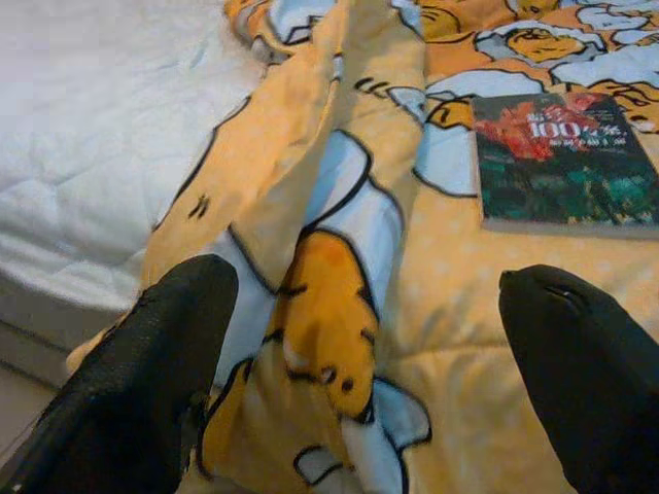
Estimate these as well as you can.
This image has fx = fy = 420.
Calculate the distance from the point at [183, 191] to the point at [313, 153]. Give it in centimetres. 13.4 centimetres or so.
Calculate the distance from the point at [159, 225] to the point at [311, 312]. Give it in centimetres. 17.4 centimetres or so.
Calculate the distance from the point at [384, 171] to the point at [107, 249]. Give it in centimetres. 29.1 centimetres or so.
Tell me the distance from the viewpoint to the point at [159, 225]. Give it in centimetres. Its depth is about 38.4 centimetres.
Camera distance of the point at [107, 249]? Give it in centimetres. The camera is 42.6 centimetres from the point at [107, 249].
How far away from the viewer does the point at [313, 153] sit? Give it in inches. That's 12.6 inches.
